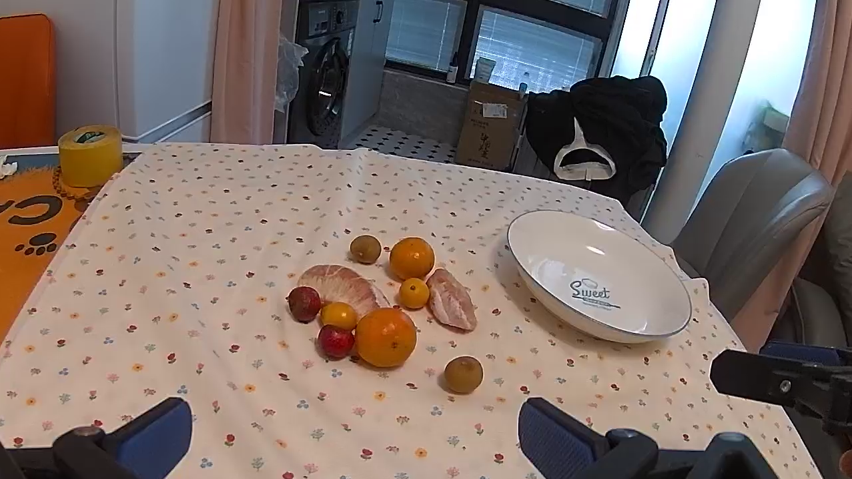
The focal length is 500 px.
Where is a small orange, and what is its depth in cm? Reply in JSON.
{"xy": [412, 258], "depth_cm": 43.3}
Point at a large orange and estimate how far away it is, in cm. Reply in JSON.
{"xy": [386, 337], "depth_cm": 33.9}
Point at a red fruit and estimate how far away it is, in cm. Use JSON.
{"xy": [304, 303], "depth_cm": 37.6}
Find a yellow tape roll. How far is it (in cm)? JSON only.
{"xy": [89, 153], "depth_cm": 49.7}
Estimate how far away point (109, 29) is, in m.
0.857
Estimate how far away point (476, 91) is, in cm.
251.5
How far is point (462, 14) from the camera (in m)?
2.586
